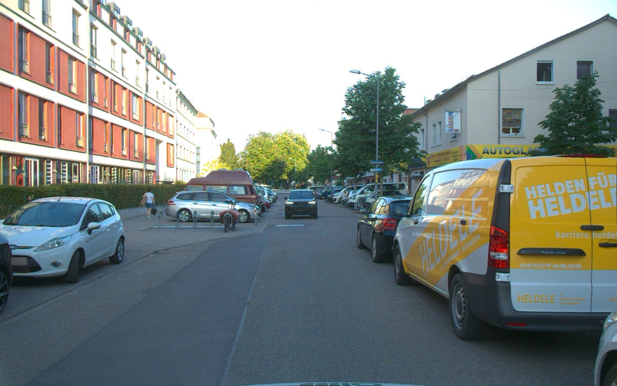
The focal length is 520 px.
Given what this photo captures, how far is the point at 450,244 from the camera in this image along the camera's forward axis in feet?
19.5

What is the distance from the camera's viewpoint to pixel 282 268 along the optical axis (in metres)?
10.4

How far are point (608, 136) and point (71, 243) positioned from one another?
2707 centimetres

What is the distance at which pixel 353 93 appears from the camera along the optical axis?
37.2 metres

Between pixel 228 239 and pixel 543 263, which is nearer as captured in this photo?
pixel 543 263

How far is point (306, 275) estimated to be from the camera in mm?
9583

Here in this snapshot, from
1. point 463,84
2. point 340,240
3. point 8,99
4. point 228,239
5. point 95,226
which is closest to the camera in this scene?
point 95,226

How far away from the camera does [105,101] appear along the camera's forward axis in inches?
1697

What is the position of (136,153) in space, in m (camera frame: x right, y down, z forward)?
(-17.48, -3.43, 51.12)

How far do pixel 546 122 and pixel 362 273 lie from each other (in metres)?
23.4

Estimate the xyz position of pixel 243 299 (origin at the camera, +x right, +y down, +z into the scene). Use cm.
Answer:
(-101, 151, 750)

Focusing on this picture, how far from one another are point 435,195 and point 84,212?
728cm

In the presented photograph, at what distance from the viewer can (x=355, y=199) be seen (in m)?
41.0

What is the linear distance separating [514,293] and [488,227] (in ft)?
2.09

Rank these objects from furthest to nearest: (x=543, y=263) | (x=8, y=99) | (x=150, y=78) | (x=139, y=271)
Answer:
(x=150, y=78) > (x=8, y=99) > (x=139, y=271) > (x=543, y=263)

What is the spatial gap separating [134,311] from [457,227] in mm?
4415

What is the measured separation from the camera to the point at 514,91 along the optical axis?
32.9 meters

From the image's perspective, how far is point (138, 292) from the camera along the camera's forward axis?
27.4ft

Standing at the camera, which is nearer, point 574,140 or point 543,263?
point 543,263

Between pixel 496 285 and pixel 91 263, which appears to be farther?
pixel 91 263

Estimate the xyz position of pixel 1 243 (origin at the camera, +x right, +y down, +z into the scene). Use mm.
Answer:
(-4222, 694, 7020)

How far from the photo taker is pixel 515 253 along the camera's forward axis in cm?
468

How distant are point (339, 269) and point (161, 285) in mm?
3430
